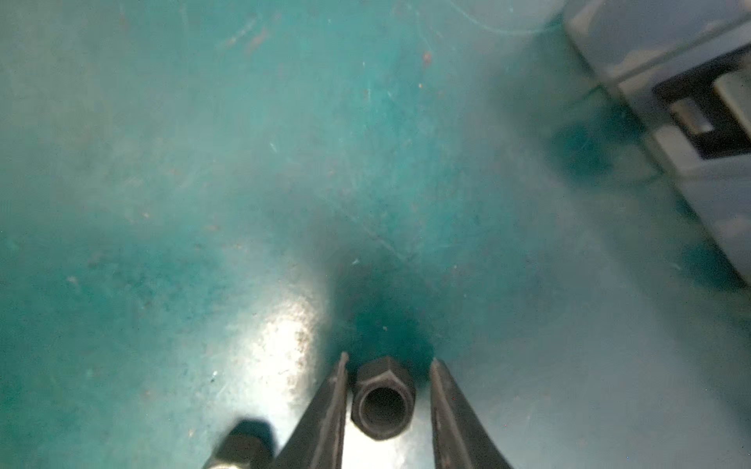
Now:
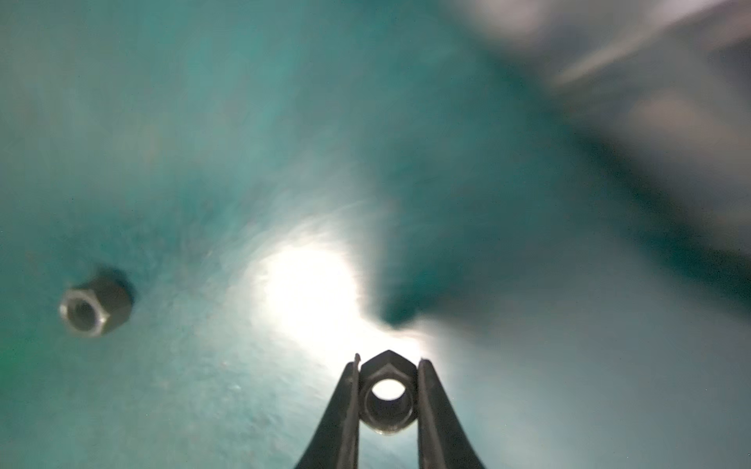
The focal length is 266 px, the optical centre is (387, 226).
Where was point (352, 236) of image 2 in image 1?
[564, 419]
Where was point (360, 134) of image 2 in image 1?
[596, 317]
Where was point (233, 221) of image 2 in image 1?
hidden
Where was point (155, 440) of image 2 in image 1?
out of view
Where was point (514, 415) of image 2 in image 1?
out of view
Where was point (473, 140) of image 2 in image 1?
[698, 343]
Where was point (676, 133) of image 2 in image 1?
out of view
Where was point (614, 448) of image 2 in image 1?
out of view
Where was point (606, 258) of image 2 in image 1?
out of view
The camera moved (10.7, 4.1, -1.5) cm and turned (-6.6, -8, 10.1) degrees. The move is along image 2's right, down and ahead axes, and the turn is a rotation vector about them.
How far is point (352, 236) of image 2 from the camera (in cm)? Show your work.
Same point in image 1: (564, 419)
Lens distortion: small, but non-square pixels can throw off triangulation
Estimated depth ≈ 11.3 cm
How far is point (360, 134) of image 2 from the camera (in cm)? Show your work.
Same point in image 1: (596, 317)
Lens distortion: small
Without the rotation = (596, 317) rotated by (6.6, 8, -10.1) degrees = (669, 249)
Shift in x = 669 - 360 = 309 px
Pixels from centre = 669 - 387 = 282 px
Depth = (focal length * move right - pixels from centre * move ahead) / shift = (266 * 10.7 - 282 * (-1.5)) / 309 = (2846.2 - (-423)) / 309 = 3269.2 / 309 = 10.6 cm
